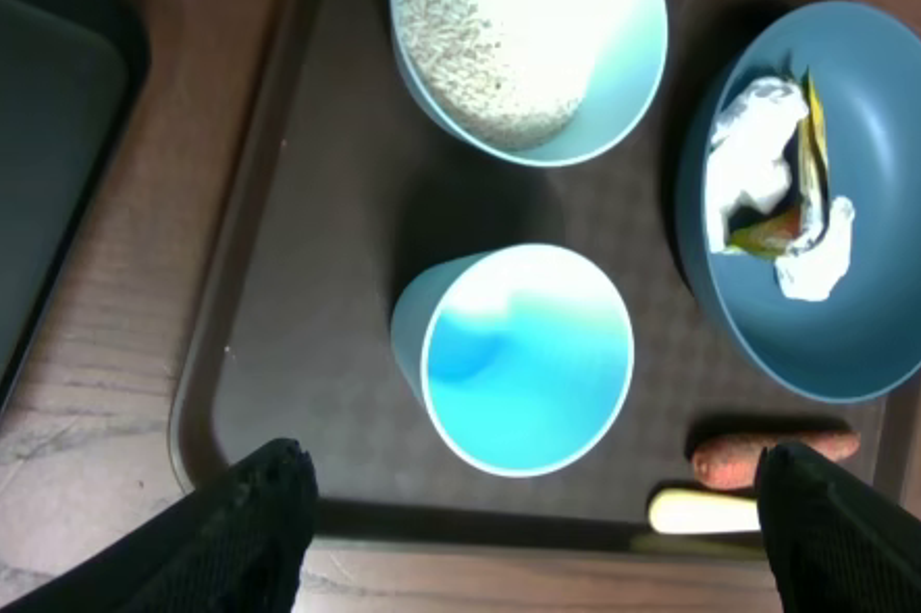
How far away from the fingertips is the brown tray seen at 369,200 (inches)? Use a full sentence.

From the fingertips, the distance to the brown tray comes to 8.0 inches.

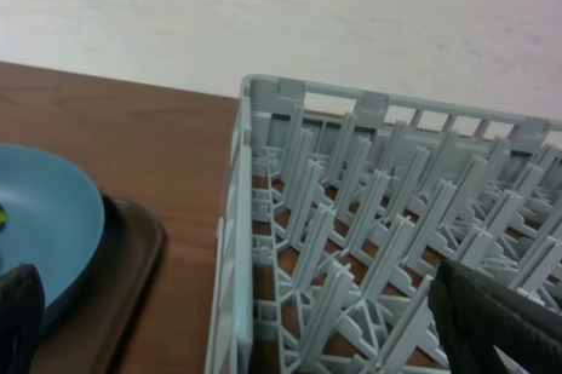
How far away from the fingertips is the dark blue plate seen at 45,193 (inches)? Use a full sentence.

From the fingertips, the distance to the dark blue plate comes to 11.1 inches.

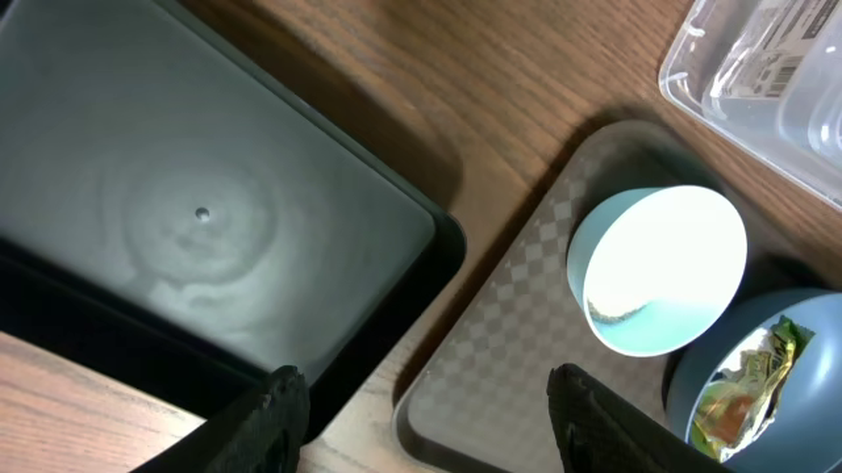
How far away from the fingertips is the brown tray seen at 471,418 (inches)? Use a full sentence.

From the fingertips, the distance to the brown tray comes to 10.8 inches.

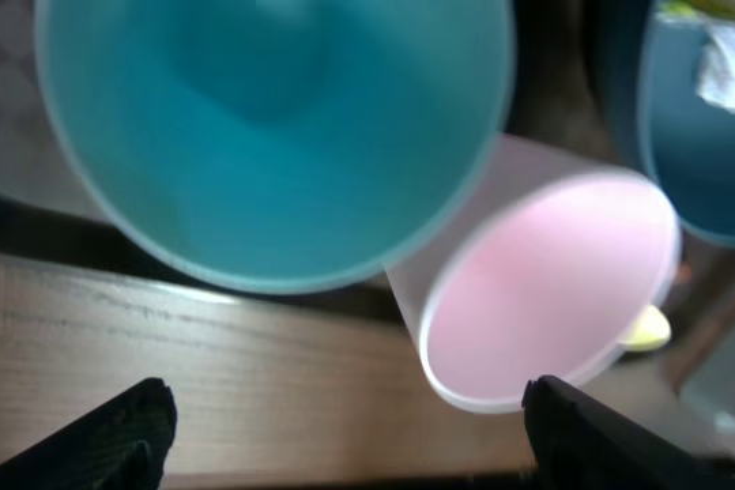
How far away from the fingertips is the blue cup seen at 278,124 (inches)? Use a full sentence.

From the fingertips, the distance to the blue cup seen at 278,124 comes to 3.6 inches.

